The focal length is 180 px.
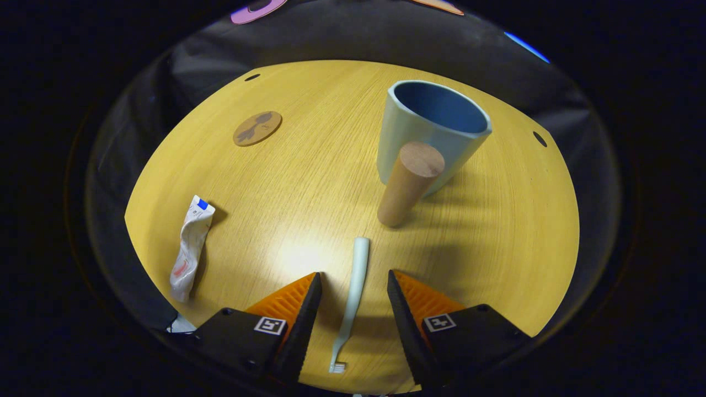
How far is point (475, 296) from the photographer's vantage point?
0.127 m

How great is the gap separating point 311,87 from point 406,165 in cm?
32.8

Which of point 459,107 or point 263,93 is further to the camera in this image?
point 263,93

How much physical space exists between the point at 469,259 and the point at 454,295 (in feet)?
0.144

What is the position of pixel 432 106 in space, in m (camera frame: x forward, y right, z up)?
(0.132, 0.074, 0.103)

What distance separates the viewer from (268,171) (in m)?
0.188

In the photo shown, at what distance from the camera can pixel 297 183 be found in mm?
180

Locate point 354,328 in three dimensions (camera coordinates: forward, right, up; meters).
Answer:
(0.121, 0.001, -0.129)

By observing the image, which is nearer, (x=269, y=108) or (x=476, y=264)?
(x=476, y=264)

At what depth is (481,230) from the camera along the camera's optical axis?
0.511 ft

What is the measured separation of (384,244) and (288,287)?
0.302 ft

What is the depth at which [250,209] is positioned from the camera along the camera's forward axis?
0.169 m

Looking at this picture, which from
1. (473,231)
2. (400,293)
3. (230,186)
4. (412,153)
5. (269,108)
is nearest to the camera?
(412,153)

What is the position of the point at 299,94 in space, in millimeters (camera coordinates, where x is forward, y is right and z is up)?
(258, -102, 228)

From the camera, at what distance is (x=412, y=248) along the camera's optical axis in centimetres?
15.2

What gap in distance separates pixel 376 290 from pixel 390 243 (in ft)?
0.165

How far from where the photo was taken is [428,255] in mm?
149

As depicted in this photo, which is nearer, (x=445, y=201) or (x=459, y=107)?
(x=459, y=107)

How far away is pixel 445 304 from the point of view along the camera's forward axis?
8.2 centimetres

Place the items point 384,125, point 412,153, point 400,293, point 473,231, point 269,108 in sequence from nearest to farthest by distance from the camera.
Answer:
point 412,153 < point 400,293 < point 384,125 < point 473,231 < point 269,108

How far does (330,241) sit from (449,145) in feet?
0.426

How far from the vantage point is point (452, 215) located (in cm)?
16.4

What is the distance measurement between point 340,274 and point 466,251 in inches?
5.04
